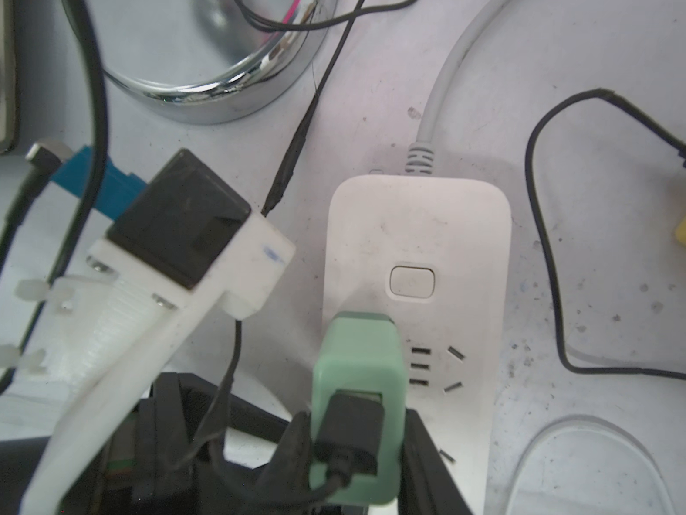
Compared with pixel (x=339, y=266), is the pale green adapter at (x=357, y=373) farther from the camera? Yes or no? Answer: no
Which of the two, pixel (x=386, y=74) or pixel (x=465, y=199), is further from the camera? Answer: Pixel (x=386, y=74) is deeper.
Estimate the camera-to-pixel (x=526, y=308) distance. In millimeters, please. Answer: Somewhere near 144 millimetres.
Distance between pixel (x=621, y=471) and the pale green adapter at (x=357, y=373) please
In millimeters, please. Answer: I get 165 millimetres.
